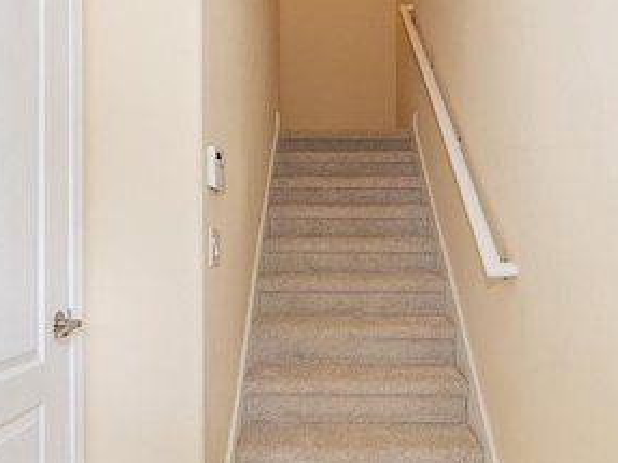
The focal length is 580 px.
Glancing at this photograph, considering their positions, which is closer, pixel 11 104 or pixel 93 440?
pixel 11 104

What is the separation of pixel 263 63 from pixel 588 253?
2356 mm

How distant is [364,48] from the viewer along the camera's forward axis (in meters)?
4.74

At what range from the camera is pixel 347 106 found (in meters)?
4.75

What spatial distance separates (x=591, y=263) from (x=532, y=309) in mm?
363

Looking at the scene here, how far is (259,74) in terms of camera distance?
9.98ft

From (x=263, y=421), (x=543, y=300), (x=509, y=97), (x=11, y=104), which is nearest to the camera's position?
(x=11, y=104)

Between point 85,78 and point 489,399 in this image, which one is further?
point 489,399

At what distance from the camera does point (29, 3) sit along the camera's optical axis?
132 cm

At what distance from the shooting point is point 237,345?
2193 millimetres

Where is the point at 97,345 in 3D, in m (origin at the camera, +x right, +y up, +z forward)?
(-0.60, -0.32, 1.59)

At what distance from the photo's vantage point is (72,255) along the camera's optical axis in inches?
59.9

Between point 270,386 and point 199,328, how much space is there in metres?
0.71

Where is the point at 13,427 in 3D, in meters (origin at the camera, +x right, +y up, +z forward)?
(-0.66, -0.44, 1.24)

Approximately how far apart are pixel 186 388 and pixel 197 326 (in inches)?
7.0

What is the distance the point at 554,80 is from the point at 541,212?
0.33 metres

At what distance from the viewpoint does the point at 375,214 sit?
3190 mm

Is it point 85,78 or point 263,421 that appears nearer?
point 85,78

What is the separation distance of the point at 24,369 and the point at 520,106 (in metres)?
1.50

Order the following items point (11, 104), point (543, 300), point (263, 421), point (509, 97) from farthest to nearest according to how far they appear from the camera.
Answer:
point (263, 421) → point (509, 97) → point (543, 300) → point (11, 104)

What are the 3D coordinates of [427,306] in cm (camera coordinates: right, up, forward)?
(52, -35, 270)

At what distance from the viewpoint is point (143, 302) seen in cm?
160

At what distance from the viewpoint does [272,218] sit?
10.5ft
